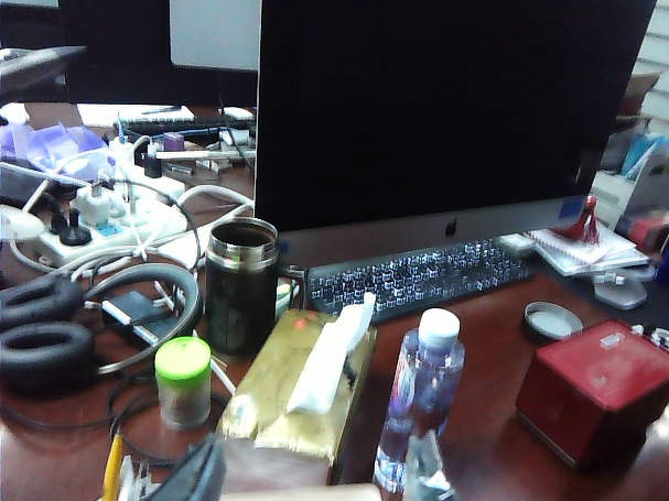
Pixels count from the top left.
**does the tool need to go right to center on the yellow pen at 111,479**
no

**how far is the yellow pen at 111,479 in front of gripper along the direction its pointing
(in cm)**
Close to 13.1 cm.

